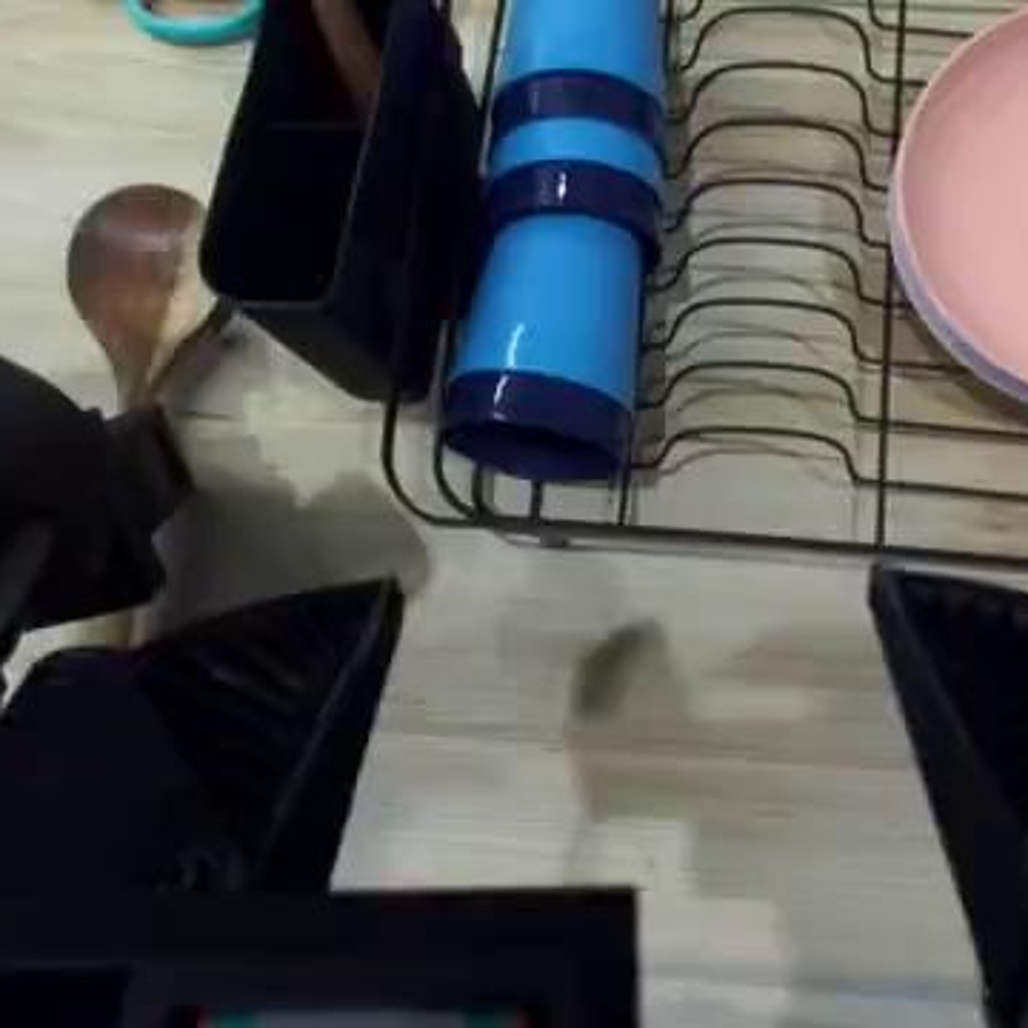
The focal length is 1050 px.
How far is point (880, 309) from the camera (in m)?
0.479
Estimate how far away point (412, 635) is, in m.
0.461
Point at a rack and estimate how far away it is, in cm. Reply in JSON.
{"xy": [826, 444], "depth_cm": 46.9}
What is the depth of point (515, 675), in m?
0.456
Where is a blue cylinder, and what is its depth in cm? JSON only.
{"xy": [546, 355], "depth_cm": 38.4}
